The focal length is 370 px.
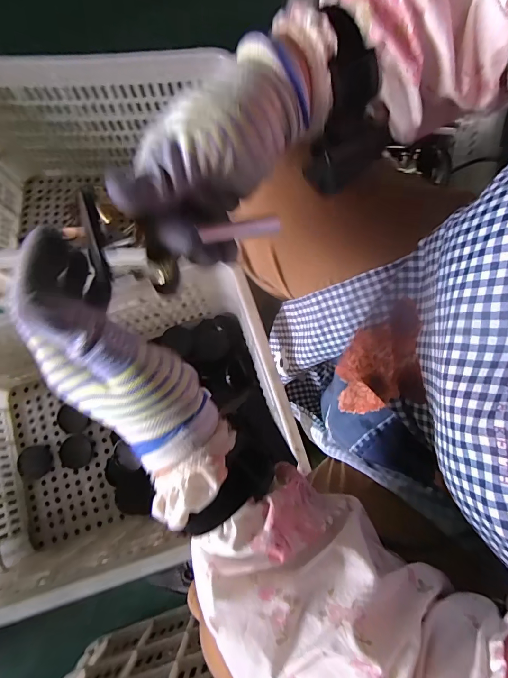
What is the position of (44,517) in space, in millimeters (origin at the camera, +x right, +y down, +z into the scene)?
(-389, 331, 689)

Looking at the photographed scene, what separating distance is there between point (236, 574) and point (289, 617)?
0.037m

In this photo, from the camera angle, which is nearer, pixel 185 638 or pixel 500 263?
pixel 500 263

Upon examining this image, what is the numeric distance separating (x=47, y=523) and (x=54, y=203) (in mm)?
655

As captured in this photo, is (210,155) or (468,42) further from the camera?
(468,42)

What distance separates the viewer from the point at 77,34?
114.6 cm

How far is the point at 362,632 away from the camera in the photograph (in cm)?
19.2

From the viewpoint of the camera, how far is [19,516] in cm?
66.9

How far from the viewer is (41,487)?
2.285 ft

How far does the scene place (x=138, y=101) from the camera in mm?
641

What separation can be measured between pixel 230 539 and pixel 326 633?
6.8 centimetres

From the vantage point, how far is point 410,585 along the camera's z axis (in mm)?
225

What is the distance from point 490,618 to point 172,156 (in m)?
0.312

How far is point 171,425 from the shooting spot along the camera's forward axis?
0.218 m

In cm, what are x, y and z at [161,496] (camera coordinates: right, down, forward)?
(-5.7, 9.8, 23.0)

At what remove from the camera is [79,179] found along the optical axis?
0.826 m

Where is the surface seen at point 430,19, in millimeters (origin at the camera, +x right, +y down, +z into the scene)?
(110, -199, 231)

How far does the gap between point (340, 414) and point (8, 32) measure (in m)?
1.415

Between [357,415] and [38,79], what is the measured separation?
0.704 metres

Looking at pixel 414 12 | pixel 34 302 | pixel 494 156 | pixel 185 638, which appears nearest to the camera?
pixel 34 302

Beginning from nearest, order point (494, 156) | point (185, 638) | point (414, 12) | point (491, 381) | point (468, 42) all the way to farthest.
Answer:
point (491, 381) < point (414, 12) < point (468, 42) < point (494, 156) < point (185, 638)

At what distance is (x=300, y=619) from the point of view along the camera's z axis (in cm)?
20.3

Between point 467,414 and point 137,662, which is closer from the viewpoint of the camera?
point 467,414
